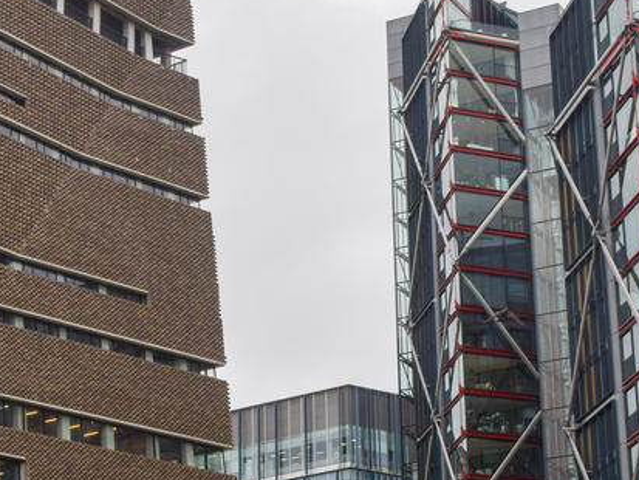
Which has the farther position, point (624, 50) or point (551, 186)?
point (551, 186)

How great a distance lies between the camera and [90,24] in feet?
261

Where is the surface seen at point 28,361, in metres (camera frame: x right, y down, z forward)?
(-11.34, 4.73, 65.81)

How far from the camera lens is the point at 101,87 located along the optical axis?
77.5 m

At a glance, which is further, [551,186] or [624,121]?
[551,186]

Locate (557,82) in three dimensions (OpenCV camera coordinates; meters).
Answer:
(10.45, -6.89, 74.06)

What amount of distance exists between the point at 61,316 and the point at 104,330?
259 centimetres

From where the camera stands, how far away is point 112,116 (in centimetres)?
7648

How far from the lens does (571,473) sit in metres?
76.0

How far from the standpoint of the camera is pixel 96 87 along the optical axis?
77411 millimetres

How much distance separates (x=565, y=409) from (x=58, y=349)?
2555 centimetres

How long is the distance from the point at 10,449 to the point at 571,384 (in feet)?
75.7

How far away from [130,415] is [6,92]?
14.7 metres

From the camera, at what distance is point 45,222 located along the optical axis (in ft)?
229

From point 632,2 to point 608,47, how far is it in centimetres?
231

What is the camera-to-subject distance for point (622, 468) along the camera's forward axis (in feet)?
206

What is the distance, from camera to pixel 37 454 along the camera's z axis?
2522 inches

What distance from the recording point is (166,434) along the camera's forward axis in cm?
7101

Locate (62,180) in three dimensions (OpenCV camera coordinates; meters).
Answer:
(-10.87, -2.52, 71.42)

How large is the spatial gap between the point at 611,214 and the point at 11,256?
78.1 ft
